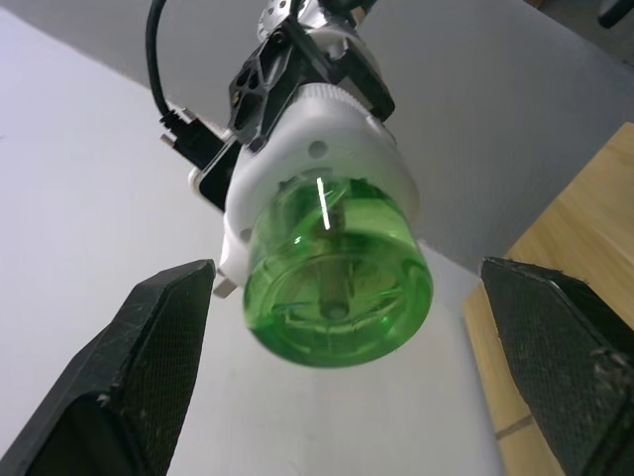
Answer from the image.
Relative to the camera, the surface at (x=295, y=316) sits at a depth of 0.095 meters.
Between the surface at (x=608, y=335) and the surface at (x=340, y=407), the one closer to the camera is the surface at (x=608, y=335).
The surface at (x=264, y=85) sits 0.134 meters from the camera.
Looking through the camera, the surface at (x=167, y=381) is about 0.070 meters away.
The vector from the surface at (x=409, y=279) to the surface at (x=608, y=335) has a length of 0.040 meters.
Relative to the camera, the surface at (x=278, y=52) sits at a depth of 0.142 meters.
The camera sees the surface at (x=409, y=279) at a depth of 0.093 meters.
The surface at (x=167, y=381) and the surface at (x=264, y=85) are 0.102 meters apart.
